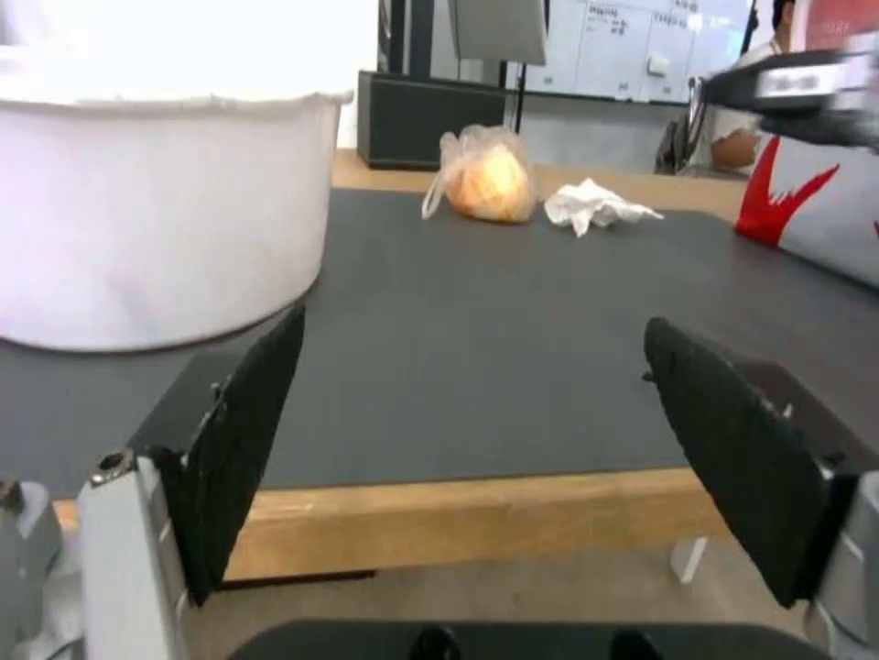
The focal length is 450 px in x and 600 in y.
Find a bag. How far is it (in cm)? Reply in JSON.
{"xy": [486, 177], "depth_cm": 44.5}
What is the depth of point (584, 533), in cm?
17.1
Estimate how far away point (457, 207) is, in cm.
45.8
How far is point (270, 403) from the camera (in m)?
0.105
